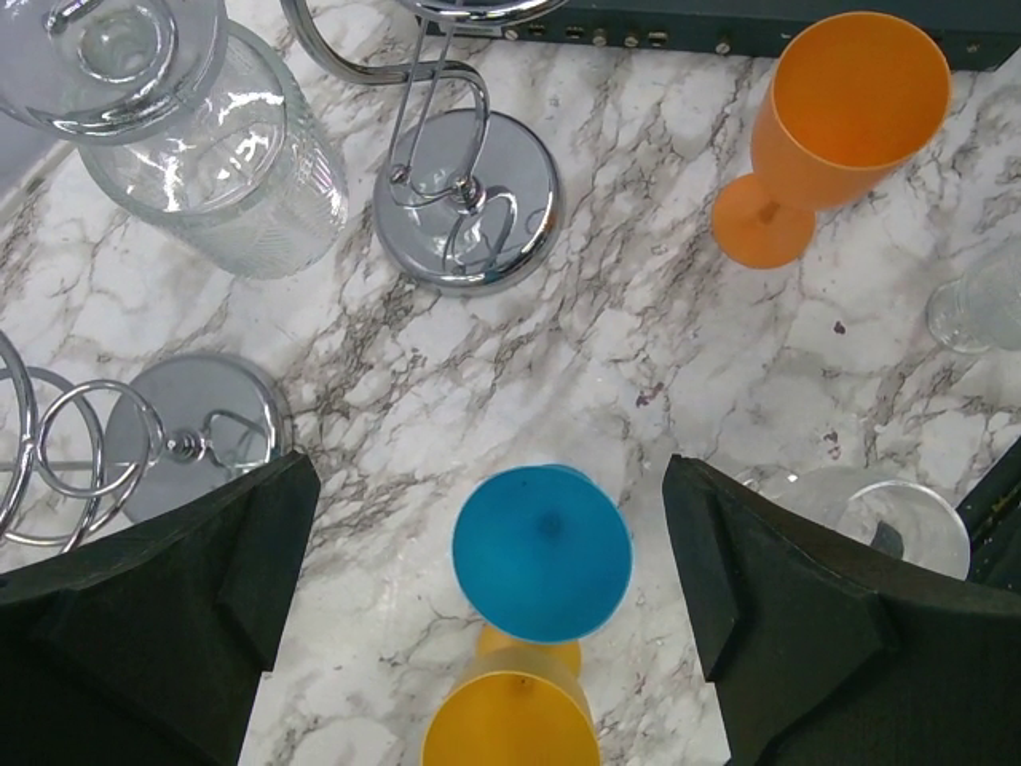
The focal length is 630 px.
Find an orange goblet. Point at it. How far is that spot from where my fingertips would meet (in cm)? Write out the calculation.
Where the fingertips would meet: at (487, 470), depth ≈ 14.9 cm
Orange goblet: at (859, 91), depth ≈ 34.2 cm
Ahead = object depth - fingertip depth = 34.2 - 14.9 = 19.3 cm
Right of the fingertips ≈ 19.6 cm
Down from the fingertips ≈ -18.4 cm
Distance = √(ahead² + right² + down²) = √(19.3² + 19.6² + (-18.4)²) = 33.1 cm
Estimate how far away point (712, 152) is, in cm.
47.6
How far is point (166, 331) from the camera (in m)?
0.499
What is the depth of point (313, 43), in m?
0.251
